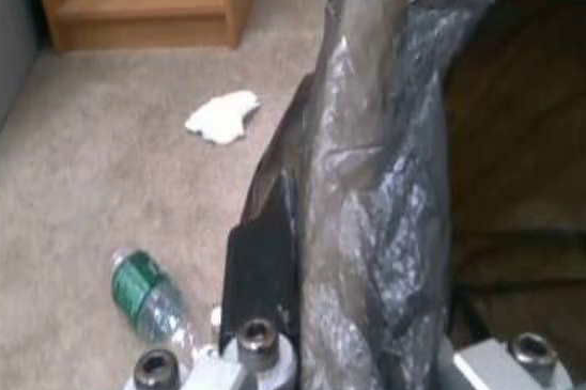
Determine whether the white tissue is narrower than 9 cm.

No

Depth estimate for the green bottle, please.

57.0 cm

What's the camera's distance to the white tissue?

86.7 cm

